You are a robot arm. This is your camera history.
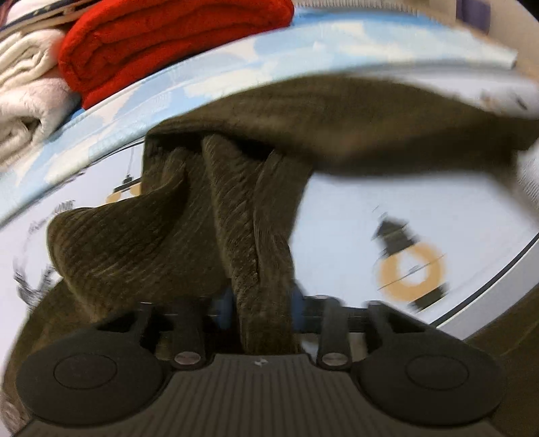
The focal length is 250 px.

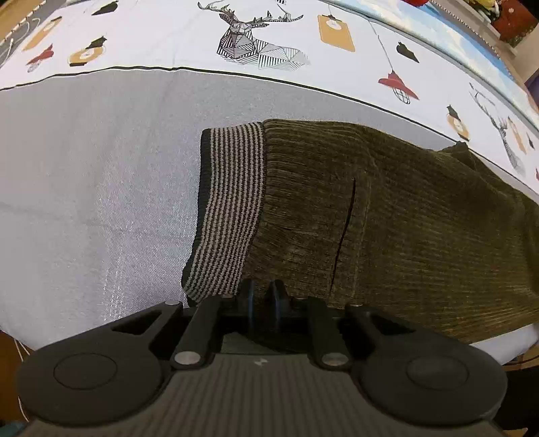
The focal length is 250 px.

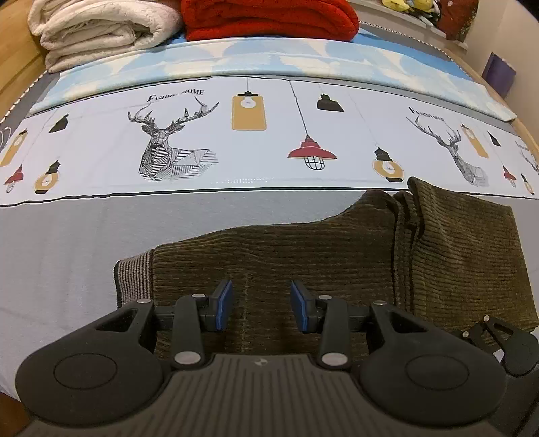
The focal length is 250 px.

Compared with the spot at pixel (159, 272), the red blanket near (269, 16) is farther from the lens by 13.7 in.
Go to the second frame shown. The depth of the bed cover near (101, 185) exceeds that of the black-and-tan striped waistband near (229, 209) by 1.5 in.
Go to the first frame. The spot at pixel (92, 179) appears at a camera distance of 11.3 in.
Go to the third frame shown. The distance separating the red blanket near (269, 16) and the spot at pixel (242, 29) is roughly 3.8 in.
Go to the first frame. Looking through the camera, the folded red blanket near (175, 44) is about 17.3 in away.
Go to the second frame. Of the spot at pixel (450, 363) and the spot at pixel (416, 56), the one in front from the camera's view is the spot at pixel (450, 363).
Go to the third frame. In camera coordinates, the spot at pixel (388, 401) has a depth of 1.6 in.
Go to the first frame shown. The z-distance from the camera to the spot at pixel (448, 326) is 4.9 in.
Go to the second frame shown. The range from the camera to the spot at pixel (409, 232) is 7.4 in.
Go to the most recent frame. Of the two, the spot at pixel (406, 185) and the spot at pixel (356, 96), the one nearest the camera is the spot at pixel (406, 185).
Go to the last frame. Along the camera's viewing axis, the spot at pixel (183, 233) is 11.9 in out.
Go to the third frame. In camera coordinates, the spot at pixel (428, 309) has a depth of 9.6 in.
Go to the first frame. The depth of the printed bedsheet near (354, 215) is 7.3 in.
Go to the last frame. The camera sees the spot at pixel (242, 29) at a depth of 23.7 in.
